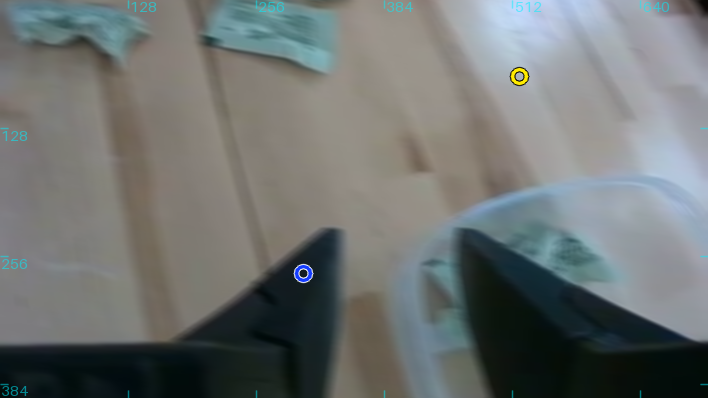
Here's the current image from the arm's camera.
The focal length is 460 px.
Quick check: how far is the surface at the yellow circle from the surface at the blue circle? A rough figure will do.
About 22 cm
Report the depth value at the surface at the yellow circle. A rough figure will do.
About 25 cm
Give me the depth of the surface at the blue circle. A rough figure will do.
About 8 cm
